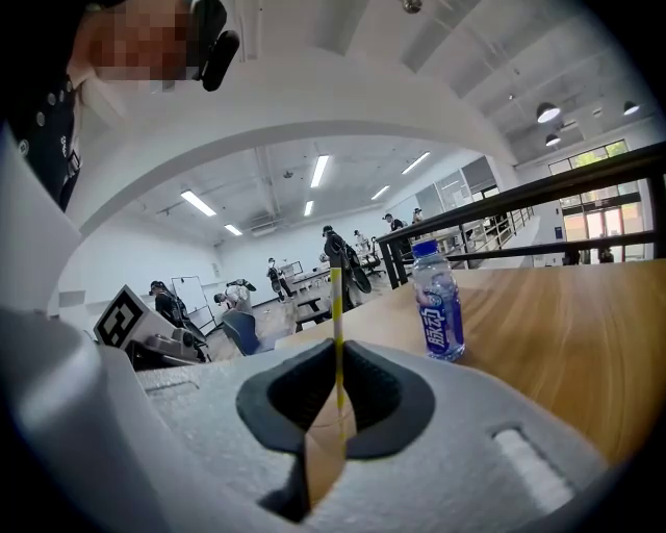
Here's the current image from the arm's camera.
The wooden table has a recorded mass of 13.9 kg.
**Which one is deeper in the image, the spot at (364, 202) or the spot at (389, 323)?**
the spot at (364, 202)

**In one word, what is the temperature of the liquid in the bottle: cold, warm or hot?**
Unknown

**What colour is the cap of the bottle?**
Blue

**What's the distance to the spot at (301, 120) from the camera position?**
1075 mm

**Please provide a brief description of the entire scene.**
The photo is a wide-angle view of a large indoor room with white walls and ceiling lights, seen from behind the dark jaws of a gripper. A plastic bottle stands on a wooden surface beside a black railing. Several people, along with desks and other furniture, are visible in the background.

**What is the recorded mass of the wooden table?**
The recorded mass of the wooden table is 13.9 kg.

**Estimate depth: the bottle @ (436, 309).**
204 mm

